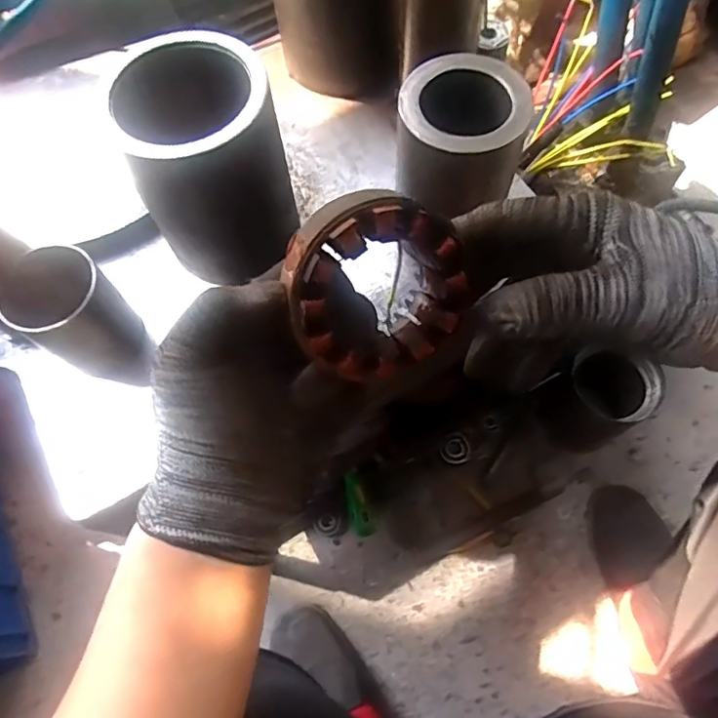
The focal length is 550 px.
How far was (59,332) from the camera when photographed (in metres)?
0.398

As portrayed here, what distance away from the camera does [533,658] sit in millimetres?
740

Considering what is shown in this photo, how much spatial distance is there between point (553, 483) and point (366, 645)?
36.1cm

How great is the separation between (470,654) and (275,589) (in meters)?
0.284

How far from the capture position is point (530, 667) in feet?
2.408

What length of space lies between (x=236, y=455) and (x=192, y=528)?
0.038m

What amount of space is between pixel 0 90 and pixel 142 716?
0.581 meters

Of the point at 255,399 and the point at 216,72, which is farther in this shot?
the point at 216,72

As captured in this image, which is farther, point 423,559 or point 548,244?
point 423,559

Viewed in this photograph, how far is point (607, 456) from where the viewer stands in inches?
33.29

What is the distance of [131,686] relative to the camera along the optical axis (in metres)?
0.229

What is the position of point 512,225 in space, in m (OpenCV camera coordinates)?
(0.076, -0.066, 0.271)

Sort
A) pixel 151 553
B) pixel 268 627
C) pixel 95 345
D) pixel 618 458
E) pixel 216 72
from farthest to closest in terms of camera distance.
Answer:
pixel 618 458, pixel 268 627, pixel 95 345, pixel 216 72, pixel 151 553

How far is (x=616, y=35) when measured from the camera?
20.19 inches

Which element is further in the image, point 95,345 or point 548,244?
point 95,345

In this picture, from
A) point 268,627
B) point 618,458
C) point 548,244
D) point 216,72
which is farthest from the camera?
point 618,458

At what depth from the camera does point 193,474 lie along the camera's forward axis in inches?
9.28

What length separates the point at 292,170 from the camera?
518 mm

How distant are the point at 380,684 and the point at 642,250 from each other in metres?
0.701

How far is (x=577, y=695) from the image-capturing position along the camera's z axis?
0.722 meters

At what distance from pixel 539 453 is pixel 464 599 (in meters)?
0.244

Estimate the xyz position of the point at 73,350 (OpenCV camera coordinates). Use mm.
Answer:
(-212, -6, 407)

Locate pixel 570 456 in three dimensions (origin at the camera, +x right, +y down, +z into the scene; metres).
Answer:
(0.327, 0.150, 0.847)
